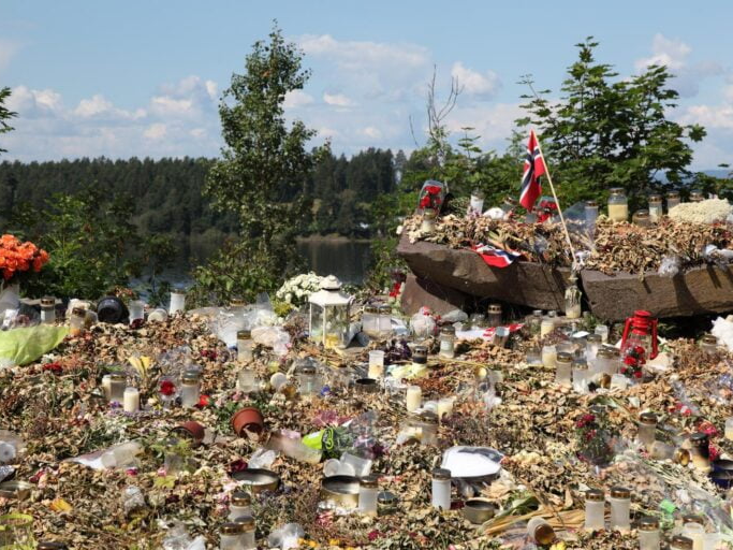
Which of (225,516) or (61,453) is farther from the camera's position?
(61,453)

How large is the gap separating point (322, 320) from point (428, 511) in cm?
376

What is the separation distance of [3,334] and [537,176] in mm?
5490

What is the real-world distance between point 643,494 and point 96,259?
9108 millimetres

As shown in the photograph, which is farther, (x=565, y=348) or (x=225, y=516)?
(x=565, y=348)

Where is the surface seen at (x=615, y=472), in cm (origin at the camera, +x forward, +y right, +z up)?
(574, 150, -119)

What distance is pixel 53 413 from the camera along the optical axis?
22.1 ft

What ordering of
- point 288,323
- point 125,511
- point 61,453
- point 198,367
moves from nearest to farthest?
point 125,511 → point 61,453 → point 198,367 → point 288,323

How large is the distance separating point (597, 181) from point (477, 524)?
878 centimetres

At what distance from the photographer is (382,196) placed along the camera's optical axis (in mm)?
14480

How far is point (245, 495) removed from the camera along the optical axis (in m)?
4.93

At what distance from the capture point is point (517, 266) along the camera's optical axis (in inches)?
383

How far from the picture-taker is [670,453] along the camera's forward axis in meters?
6.13

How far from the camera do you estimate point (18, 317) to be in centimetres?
895

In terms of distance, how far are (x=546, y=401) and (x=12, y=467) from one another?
3.66m

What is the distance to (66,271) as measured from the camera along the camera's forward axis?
1135 cm

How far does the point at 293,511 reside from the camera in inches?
206

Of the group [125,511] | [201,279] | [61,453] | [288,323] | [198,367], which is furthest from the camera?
[201,279]

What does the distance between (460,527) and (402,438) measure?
119cm

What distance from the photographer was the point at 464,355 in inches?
333

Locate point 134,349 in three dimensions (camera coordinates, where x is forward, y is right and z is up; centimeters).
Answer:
(815, -199, -64)

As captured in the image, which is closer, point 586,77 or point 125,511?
point 125,511

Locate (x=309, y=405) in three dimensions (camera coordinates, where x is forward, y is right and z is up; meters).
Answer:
(6.88, -0.41, -0.94)
